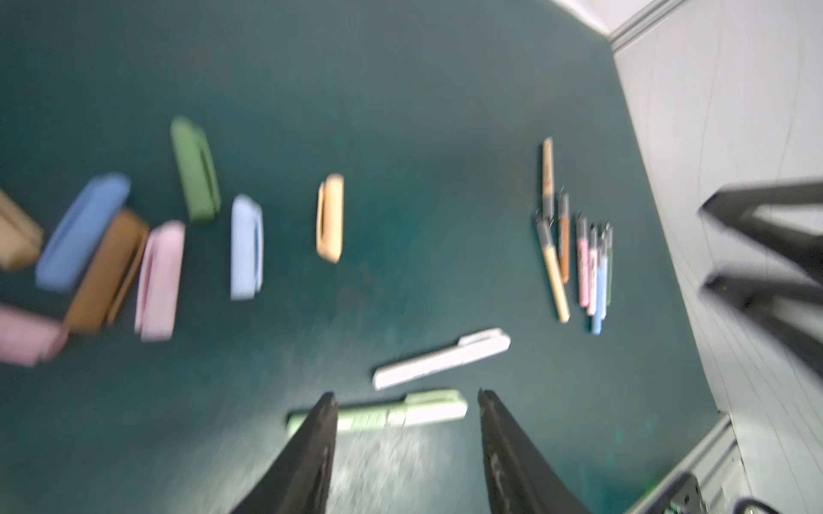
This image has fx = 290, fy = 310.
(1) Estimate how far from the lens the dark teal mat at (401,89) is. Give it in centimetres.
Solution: approx. 29.2 cm
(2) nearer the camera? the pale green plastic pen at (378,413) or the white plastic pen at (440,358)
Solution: the pale green plastic pen
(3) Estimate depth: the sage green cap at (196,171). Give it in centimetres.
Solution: approx. 17.8 cm
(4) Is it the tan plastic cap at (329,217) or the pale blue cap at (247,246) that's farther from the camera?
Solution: the tan plastic cap
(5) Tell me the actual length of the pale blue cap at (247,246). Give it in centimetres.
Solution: approx. 6.5 cm
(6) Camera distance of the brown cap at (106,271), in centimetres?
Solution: approx. 14.9 cm
